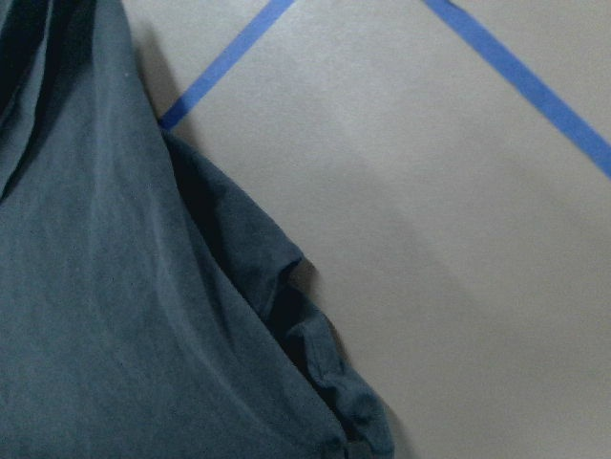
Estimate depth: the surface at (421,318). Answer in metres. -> Looks like 0.204 metres.
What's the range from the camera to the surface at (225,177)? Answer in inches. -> Somewhere near 8.7 inches.
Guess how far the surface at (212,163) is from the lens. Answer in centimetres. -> About 23.2 centimetres from the camera.
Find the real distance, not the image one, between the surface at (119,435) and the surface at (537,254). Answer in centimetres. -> 21.9 centimetres
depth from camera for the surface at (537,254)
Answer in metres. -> 0.193 metres from the camera.
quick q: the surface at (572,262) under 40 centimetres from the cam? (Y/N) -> Y
